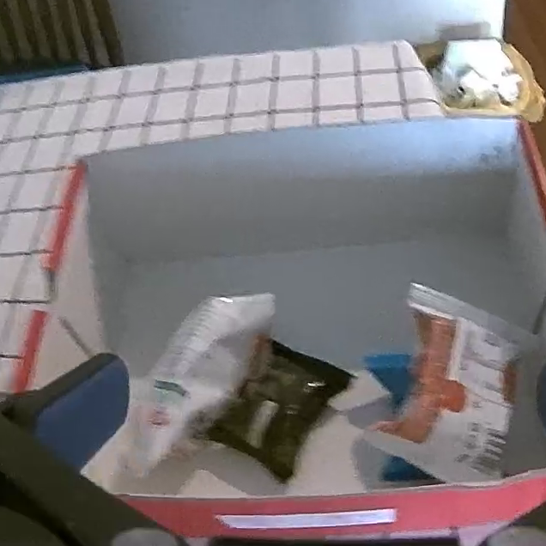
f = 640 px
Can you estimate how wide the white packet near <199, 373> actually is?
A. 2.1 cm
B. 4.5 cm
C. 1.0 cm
B
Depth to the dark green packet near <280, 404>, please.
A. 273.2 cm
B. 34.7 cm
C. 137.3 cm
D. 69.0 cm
B
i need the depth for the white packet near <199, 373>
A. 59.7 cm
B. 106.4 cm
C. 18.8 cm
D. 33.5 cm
D
